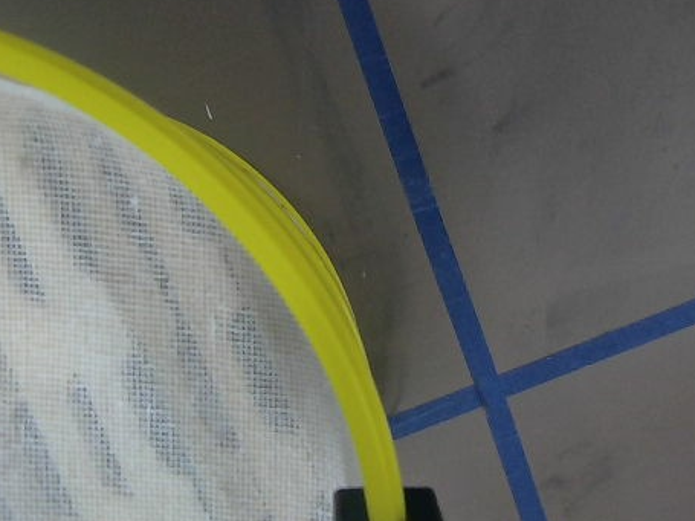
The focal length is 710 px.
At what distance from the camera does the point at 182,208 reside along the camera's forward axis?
0.19 m

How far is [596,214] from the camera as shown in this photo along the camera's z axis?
0.885 ft

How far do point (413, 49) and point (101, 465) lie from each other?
0.18m

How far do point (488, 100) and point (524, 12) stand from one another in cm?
3.3

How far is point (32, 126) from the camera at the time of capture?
0.18 m

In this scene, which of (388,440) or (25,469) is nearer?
(388,440)

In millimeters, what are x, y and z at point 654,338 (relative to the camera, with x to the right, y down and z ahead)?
(121, 31, 279)

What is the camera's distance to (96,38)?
0.802ft

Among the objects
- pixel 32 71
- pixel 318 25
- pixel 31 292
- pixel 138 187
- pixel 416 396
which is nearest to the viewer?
pixel 32 71

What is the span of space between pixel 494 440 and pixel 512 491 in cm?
2.3

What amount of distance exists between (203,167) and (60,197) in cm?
8.5

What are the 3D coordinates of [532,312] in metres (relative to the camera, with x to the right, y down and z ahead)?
(0.071, 0.020, 0.274)

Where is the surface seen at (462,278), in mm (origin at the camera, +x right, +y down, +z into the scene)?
(44, 7, 269)

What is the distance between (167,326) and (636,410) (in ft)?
0.62

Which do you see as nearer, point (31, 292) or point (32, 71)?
point (32, 71)

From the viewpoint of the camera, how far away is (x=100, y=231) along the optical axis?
201 millimetres

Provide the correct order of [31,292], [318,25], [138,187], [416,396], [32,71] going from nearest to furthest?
1. [32,71]
2. [138,187]
3. [31,292]
4. [318,25]
5. [416,396]

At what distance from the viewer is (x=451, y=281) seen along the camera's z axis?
0.27 metres

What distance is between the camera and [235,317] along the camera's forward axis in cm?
20.0

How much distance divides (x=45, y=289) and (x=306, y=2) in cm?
13.1

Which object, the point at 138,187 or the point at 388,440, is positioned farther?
the point at 138,187

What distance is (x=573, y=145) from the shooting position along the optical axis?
0.869 feet

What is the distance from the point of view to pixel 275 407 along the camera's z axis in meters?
0.21
